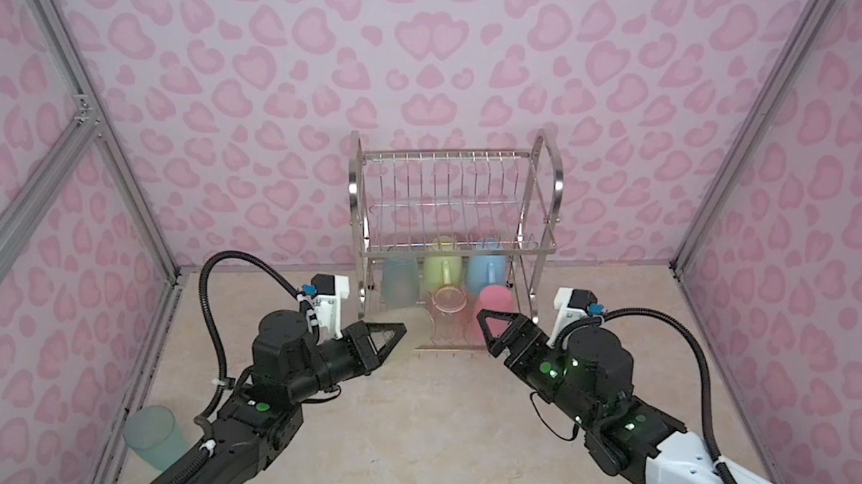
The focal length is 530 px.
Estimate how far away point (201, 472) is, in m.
0.513
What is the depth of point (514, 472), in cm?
91.8
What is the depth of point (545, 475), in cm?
91.9
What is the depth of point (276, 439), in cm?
60.9
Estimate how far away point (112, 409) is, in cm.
104.7
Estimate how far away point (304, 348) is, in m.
0.622
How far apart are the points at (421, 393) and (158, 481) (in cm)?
58.9
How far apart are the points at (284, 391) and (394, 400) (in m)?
0.416
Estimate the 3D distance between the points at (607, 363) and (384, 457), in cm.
48.7
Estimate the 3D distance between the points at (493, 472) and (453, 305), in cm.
29.8
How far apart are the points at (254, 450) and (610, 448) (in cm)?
38.5
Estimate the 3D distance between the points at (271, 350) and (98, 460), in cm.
61.7
